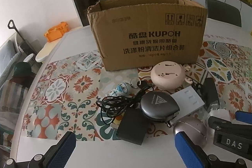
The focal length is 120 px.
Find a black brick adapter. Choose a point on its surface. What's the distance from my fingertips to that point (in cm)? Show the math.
Where the fingertips would meet: pixel (125, 129), depth ≈ 13.1 cm
Black brick adapter: pixel (131, 128), depth ≈ 17.5 cm
Ahead = object depth - fingertip depth = 17.5 - 13.1 = 4.4 cm
Right of the fingertips ≈ 1.0 cm
Down from the fingertips ≈ 1.0 cm
Total distance = sqrt(ahead^2 + right^2 + down^2) = sqrt(4.4^2 + 1.0^2 + 1.0^2) = 4.6 cm
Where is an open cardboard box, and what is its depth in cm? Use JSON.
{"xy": [146, 34], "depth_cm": 20.2}
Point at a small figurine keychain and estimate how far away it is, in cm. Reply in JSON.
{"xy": [123, 89], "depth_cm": 22.6}
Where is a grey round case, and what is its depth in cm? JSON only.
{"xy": [158, 105], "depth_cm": 16.5}
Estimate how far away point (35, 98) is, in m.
0.293
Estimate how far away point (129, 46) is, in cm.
22.7
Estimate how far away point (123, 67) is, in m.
0.275
